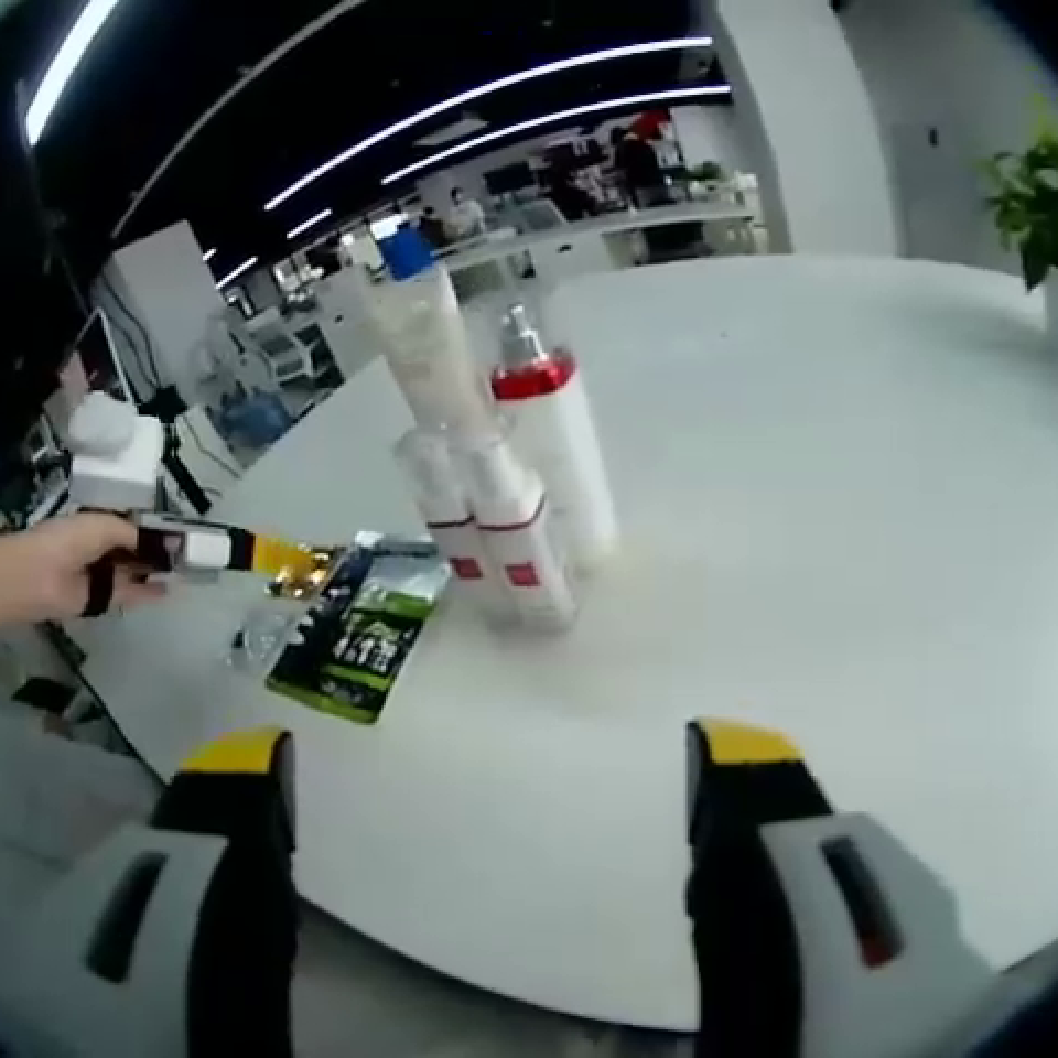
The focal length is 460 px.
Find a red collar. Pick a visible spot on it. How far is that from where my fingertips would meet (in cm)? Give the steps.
Where the fingertips would meet: pixel (525, 714), depth ≈ 12.8 cm
Red collar: pixel (532, 380), depth ≈ 20.3 cm
Ahead = object depth - fingertip depth = 20.3 - 12.8 = 7.5 cm
Right of the fingertips ≈ 0.9 cm
Down from the fingertips ≈ -12.2 cm
Total distance = √(ahead² + right² + down²) = √(7.5² + 0.9² + (-12.2)²) = 14.3 cm
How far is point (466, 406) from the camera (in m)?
0.233
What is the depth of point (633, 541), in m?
0.278
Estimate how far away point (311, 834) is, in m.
0.189
